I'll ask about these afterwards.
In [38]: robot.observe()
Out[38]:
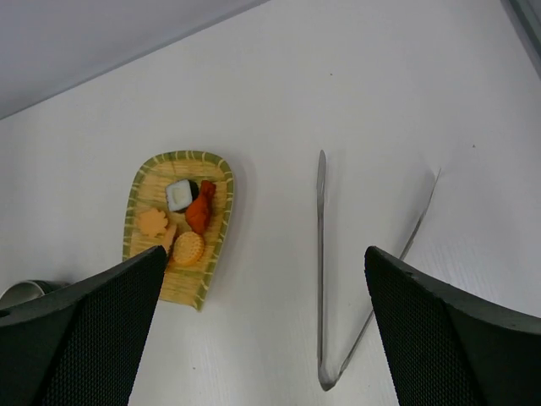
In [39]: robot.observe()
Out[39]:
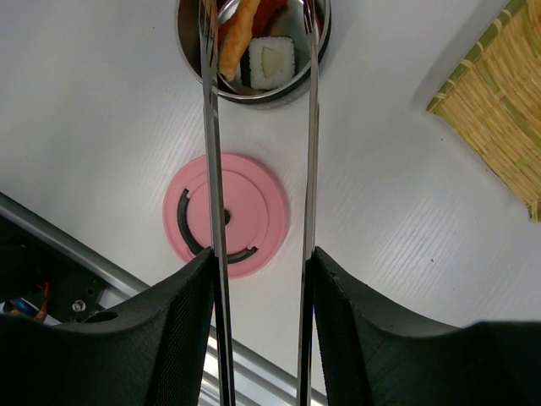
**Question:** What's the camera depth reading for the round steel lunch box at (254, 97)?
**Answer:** 24.7 centimetres

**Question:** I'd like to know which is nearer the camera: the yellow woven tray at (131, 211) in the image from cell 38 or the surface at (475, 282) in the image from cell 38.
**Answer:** the surface at (475, 282) in the image from cell 38

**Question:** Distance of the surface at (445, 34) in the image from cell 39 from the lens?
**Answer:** 27.5 centimetres

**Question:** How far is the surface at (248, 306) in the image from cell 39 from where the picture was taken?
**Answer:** 34.0 centimetres

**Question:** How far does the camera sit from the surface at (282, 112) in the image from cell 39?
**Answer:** 30.9 centimetres

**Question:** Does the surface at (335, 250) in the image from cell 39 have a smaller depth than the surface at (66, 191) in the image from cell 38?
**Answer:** yes

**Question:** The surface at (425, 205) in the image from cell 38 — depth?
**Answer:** 38.3 centimetres

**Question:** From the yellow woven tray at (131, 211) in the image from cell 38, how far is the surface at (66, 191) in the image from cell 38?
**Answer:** 18.6 centimetres

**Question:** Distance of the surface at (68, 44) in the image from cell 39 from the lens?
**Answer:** 33.8 centimetres

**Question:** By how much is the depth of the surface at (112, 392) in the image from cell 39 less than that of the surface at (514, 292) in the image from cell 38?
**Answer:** 28.1 centimetres

